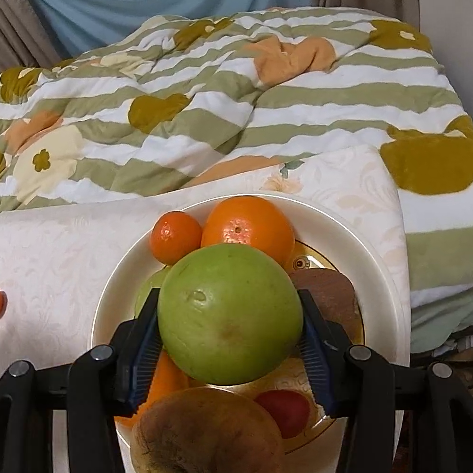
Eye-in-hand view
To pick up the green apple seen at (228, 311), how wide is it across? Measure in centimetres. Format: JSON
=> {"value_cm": 4.8}
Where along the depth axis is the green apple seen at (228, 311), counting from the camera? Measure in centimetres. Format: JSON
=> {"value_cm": 8.3}
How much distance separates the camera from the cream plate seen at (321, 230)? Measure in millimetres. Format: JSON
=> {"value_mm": 183}
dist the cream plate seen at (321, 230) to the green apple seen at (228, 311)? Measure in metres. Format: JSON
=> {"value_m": 0.119}
